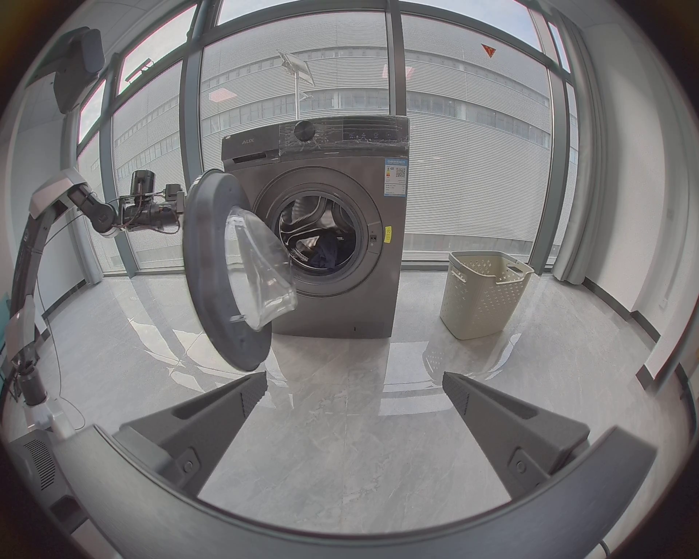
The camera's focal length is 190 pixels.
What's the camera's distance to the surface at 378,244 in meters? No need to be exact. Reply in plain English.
0.61 m.
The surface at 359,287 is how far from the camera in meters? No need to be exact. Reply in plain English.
0.69 m or so.
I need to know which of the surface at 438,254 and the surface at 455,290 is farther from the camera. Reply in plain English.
My answer is the surface at 438,254.
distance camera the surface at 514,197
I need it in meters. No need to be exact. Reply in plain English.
It's 1.15 m away.
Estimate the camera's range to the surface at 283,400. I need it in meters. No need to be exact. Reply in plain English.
Somewhere near 0.57 m.
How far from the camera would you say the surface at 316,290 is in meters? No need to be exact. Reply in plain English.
Its depth is about 0.71 m.
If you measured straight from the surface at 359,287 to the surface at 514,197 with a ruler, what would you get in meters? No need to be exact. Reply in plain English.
Around 1.53 m.
